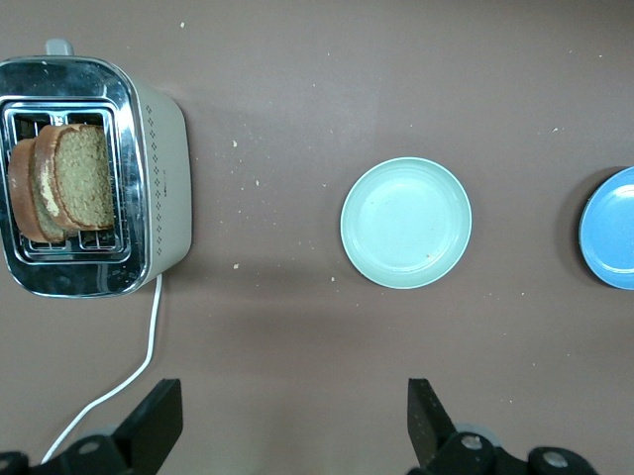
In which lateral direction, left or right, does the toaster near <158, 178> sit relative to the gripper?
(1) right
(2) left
2
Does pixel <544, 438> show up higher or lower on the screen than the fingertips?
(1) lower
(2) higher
1
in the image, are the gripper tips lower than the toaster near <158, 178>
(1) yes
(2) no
1
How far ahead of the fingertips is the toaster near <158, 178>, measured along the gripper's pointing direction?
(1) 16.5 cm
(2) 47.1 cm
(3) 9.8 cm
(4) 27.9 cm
4
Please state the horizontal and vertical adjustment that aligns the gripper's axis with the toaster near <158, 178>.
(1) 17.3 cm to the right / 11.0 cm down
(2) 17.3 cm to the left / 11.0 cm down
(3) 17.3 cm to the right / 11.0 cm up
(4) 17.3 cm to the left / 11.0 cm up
4
